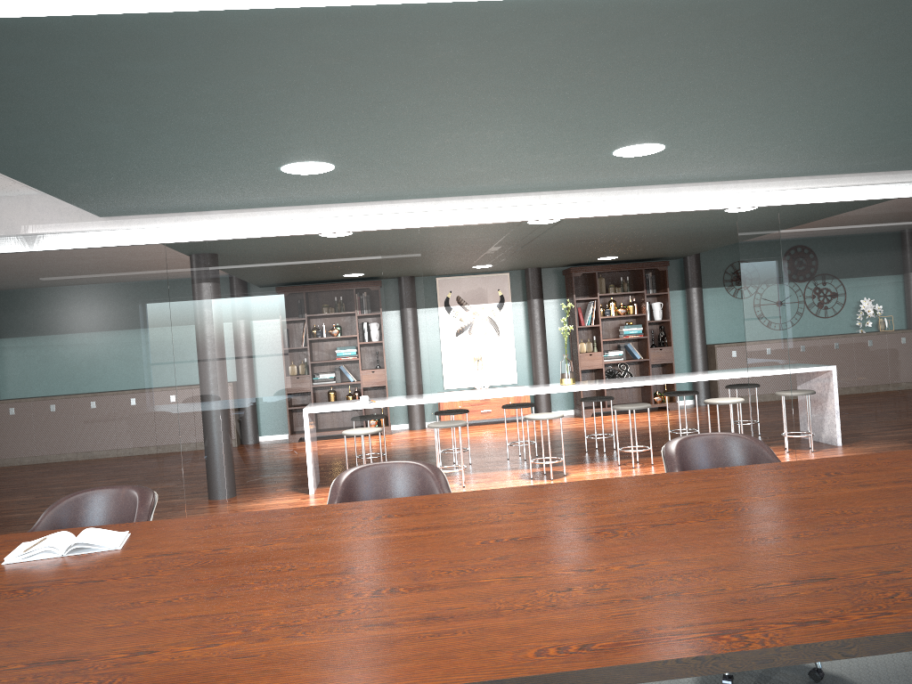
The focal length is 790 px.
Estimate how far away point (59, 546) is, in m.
2.118
